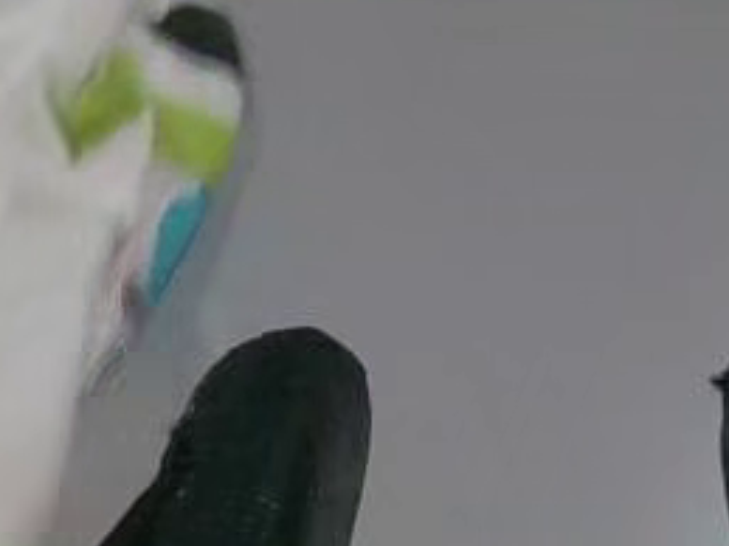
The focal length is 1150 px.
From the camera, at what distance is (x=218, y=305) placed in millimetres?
317

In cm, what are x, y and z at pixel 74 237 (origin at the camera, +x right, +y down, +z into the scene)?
(-7.5, -0.9, 31.0)

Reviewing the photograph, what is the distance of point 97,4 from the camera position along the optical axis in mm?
457

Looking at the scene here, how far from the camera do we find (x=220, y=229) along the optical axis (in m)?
0.353

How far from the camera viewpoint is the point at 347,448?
0.090 m

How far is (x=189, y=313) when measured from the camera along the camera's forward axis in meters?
0.314

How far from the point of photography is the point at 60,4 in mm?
451

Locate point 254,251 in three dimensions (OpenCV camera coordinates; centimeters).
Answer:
(-3.1, -0.6, 34.0)

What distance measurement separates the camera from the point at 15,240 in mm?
309

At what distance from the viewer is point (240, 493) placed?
7.3cm

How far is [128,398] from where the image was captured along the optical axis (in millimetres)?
283
